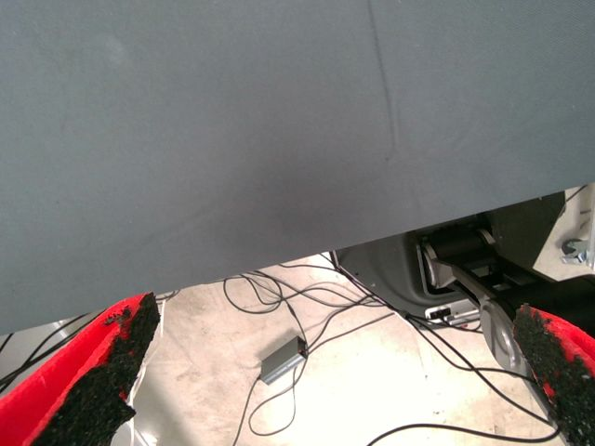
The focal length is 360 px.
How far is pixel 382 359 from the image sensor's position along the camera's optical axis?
1.708 m

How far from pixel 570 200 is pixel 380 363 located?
1.051 metres

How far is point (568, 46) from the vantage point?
25.8cm

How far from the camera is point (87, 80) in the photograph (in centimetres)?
25.2

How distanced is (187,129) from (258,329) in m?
1.459

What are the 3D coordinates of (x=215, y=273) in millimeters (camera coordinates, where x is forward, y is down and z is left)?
(326, 41, 79)

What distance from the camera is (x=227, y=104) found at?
0.264 meters

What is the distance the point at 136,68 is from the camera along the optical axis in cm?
25.0

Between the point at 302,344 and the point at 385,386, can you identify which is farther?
the point at 385,386

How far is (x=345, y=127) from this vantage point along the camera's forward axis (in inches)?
10.86

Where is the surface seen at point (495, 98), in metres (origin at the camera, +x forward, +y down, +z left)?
(0.271, -0.098, -0.144)

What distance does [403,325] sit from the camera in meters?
1.621

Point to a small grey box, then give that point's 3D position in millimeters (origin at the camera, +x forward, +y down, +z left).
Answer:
(282, 359), at (1628, 589, 96)

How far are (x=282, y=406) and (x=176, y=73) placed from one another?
1.881m

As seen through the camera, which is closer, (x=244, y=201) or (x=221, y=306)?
(x=244, y=201)

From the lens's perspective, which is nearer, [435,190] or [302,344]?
[435,190]

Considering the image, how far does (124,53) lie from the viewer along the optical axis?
0.246 metres

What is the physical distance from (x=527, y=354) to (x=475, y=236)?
96.8 cm
